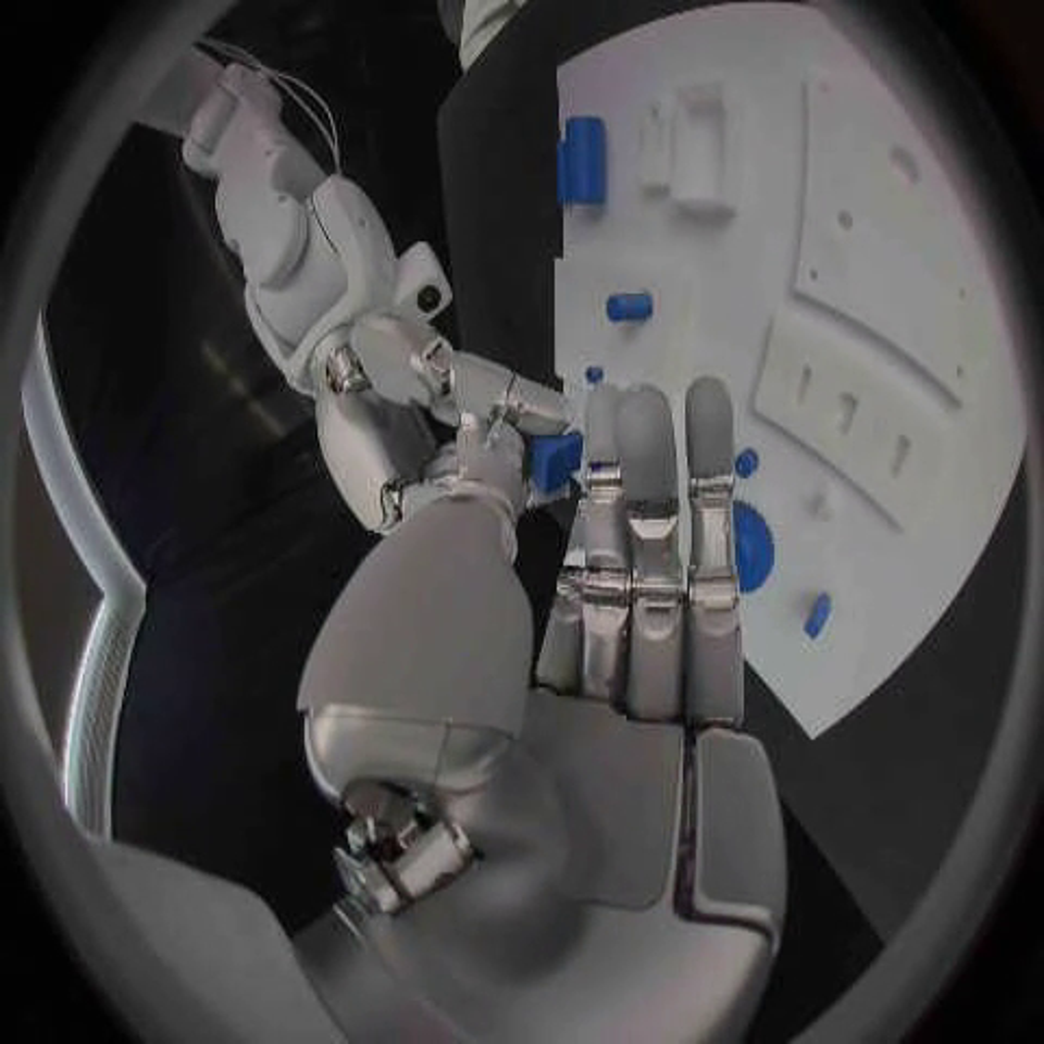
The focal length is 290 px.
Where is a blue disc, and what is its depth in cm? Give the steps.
Location: (755, 553)
Endpoints: (753, 507), (753, 590)
Apparent span = 590 − 507 = 83 px
True span ≈ 5.1 cm
Distance from the camera = focal length × true span / apparent span = 290 × 5.1 / 83 = 17.8 cm
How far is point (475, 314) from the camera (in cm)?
50.0
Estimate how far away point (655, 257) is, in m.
0.177
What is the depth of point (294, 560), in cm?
86.0
